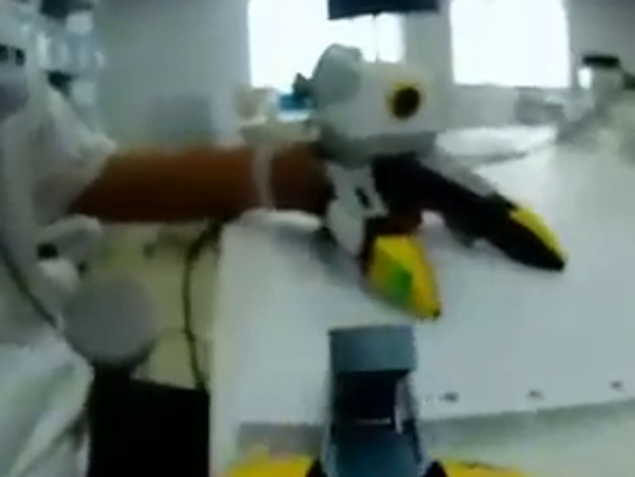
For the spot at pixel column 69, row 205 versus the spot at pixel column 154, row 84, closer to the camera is the spot at pixel column 69, row 205.
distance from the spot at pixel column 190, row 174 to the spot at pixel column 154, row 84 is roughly 4.336 m
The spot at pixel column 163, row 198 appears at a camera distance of 0.431 m.
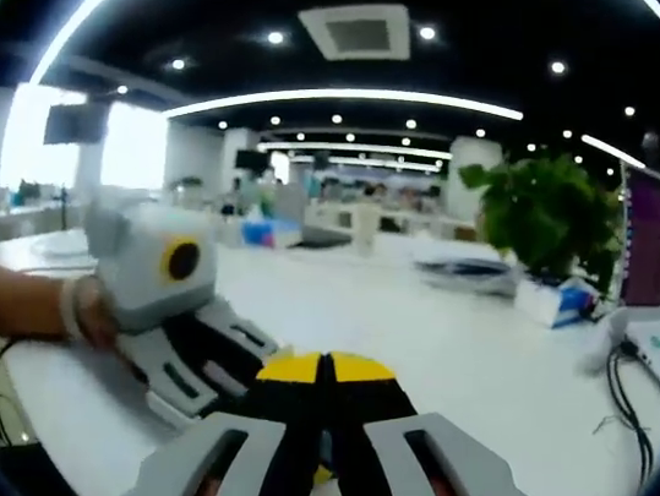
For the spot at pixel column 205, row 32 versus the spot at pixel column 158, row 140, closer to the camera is the spot at pixel column 205, row 32.
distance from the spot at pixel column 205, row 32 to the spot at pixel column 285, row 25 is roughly 1.023 m
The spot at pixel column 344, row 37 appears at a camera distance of 2.077 m.
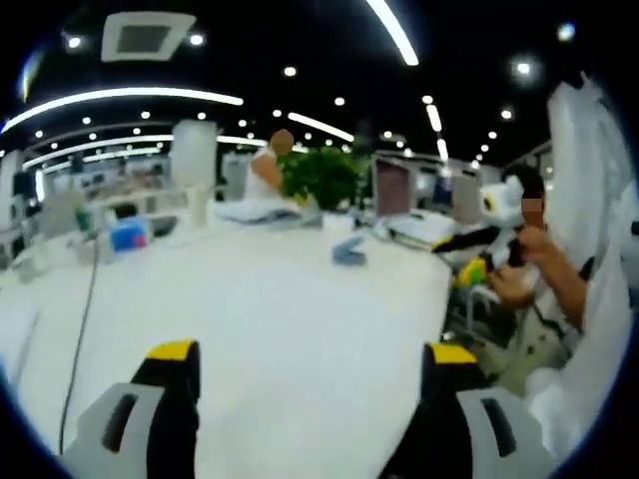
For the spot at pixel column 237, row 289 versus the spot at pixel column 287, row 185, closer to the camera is the spot at pixel column 237, row 289.
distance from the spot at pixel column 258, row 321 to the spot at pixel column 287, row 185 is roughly 0.574 m
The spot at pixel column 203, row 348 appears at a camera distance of 0.180 m.
